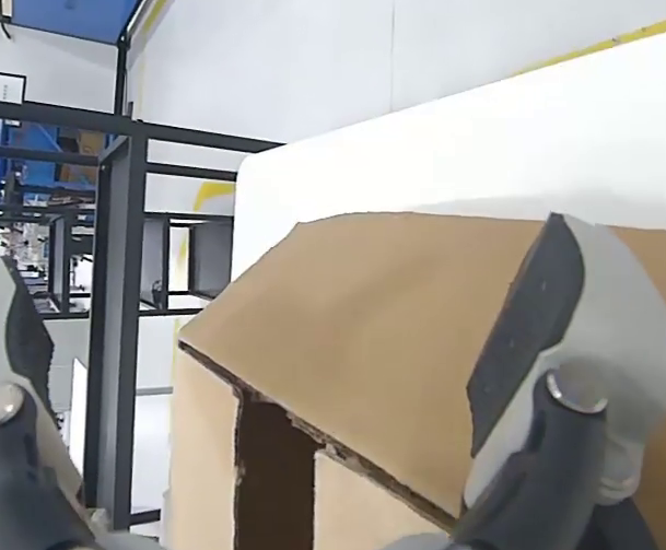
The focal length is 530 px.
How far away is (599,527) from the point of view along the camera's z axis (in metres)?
0.085

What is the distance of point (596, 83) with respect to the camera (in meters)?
0.261

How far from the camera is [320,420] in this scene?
195 mm

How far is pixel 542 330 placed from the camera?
89 millimetres

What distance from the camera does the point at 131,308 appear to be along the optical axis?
777 millimetres

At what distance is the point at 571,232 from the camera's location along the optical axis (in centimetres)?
9.5

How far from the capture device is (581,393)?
3.05 inches

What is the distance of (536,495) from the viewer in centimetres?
7.0

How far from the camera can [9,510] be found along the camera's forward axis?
65 mm
